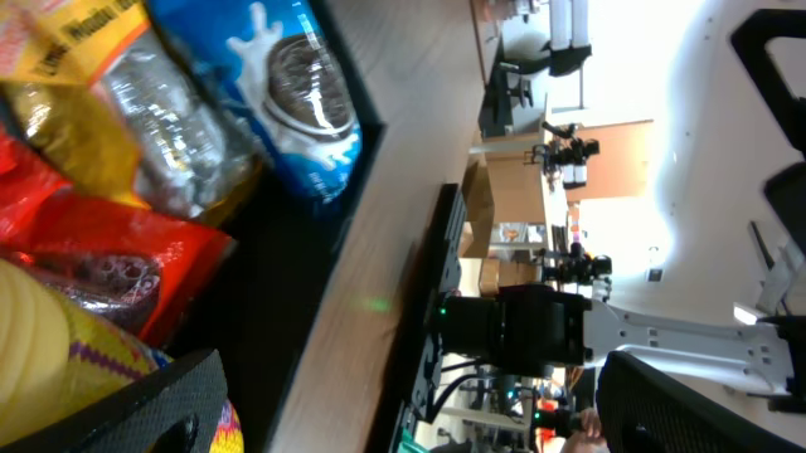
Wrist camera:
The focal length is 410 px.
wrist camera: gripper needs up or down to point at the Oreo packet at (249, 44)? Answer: Up
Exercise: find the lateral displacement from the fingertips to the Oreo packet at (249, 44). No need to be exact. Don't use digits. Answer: Left by two inches
